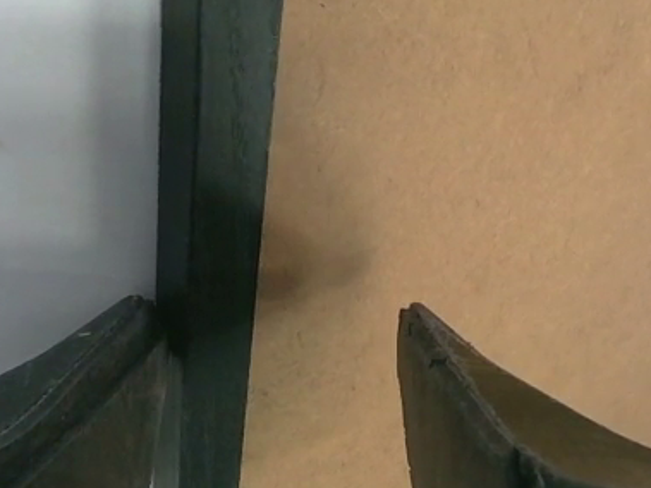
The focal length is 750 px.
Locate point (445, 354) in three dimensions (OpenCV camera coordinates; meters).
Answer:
(0.018, 0.016, 0.110)

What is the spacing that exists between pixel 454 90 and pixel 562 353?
0.113 meters

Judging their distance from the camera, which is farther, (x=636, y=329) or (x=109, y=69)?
(x=636, y=329)

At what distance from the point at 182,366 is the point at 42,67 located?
0.205 ft

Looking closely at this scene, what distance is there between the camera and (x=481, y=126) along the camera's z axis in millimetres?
171

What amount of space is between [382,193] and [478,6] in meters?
0.044

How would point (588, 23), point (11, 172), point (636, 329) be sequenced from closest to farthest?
point (11, 172) → point (588, 23) → point (636, 329)

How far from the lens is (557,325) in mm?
228

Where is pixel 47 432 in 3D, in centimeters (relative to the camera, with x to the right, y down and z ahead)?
(-3.1, 2.1, 8.3)

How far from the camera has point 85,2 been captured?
4.57 inches

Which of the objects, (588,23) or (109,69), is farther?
(588,23)

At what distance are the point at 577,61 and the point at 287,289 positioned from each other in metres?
0.090

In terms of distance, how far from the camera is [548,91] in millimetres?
179

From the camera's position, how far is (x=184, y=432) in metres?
0.153

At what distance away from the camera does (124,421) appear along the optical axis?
114 millimetres

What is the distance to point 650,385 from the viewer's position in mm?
287

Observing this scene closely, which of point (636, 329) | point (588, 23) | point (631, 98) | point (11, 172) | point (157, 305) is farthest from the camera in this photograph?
point (636, 329)

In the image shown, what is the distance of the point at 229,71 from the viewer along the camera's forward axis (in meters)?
0.124

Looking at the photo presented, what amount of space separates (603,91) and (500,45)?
0.043 metres

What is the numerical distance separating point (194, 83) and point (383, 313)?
0.265 feet

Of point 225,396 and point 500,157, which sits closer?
point 225,396

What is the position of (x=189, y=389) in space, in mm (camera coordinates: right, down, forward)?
(-27, 29, 149)

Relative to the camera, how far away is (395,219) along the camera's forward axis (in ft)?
0.552
